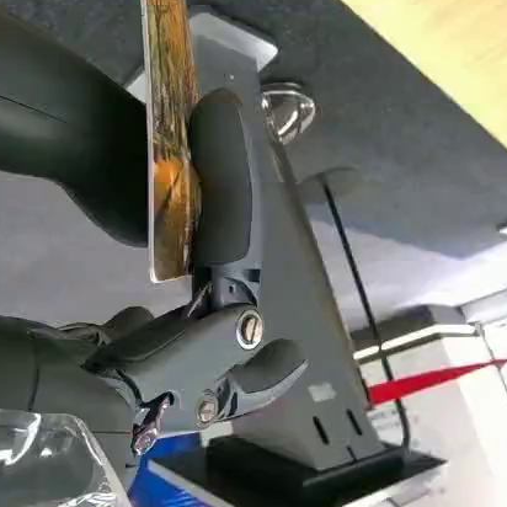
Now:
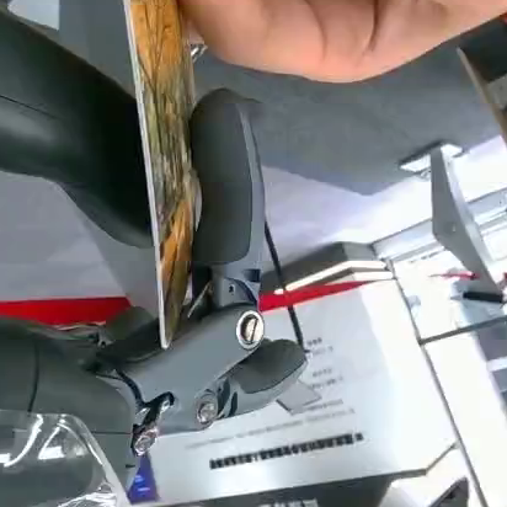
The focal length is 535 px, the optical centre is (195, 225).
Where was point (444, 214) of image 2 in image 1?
out of view
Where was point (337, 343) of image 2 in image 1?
[424, 414]
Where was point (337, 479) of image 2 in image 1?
out of view
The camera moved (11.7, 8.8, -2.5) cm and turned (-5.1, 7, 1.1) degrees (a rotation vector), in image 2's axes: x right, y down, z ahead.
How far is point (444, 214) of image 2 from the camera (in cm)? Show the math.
Match in image 1: out of view, so can't triangulate
Estimated depth ~ 334.6 cm
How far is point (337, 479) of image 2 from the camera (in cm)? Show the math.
Match in image 1: out of view, so can't triangulate
Estimated depth ~ 533.9 cm
